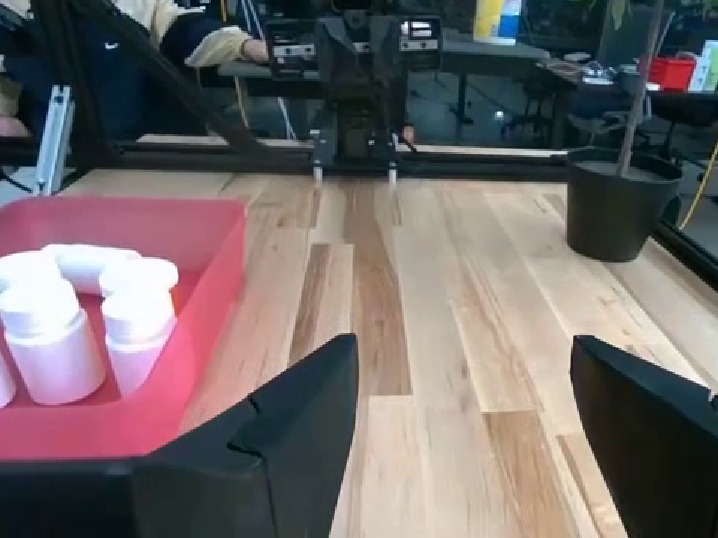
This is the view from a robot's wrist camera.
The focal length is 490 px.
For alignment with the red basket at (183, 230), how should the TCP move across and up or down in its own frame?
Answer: Left: 216 millimetres; down: 57 millimetres.
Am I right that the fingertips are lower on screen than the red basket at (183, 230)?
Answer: Yes.
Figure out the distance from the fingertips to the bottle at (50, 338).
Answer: 285 millimetres.
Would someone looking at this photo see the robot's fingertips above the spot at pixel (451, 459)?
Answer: Yes.
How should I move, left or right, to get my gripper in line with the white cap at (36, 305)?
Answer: Left.
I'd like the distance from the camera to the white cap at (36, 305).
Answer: 271 millimetres.
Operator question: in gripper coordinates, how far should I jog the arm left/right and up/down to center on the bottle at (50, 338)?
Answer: Left: 229 millimetres; down: 80 millimetres.
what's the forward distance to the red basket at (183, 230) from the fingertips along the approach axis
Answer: 296 millimetres.
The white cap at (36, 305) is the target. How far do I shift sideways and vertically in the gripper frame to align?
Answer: Left: 231 millimetres; down: 59 millimetres.
